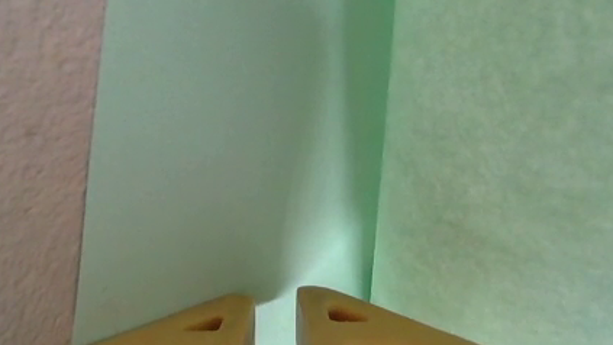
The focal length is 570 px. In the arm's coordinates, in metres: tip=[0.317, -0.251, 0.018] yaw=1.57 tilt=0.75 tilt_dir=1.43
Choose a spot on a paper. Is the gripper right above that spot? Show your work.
Paper: at (234, 181)
Going straight down, the gripper lands at: (259, 302)
Gap right in the image ≈ -0.005 m
Gap up in the image ≈ 0.029 m
Image right, in the arm's axes = (cos(yaw), sin(yaw)) = (cos(1.57), sin(1.57)) = (0.001, 1.000)
Image up, in the arm's axes = (-sin(yaw), cos(yaw)) = (-1.000, 0.001)
Move = gap right × image right + gap up × image up = -0.005 × (0.001, 1.000) + 0.029 × (-1.000, 0.001) = (-0.029, -0.005) m
Goal = tip + move = (0.317, -0.251) + (-0.029, -0.005) = (0.288, -0.256) m
Length of the move = √((-0.029)² + (-0.005)²) = 0.029 m
Lined up (within 0.02 m)? 0.029 ≥ 0.02, so no
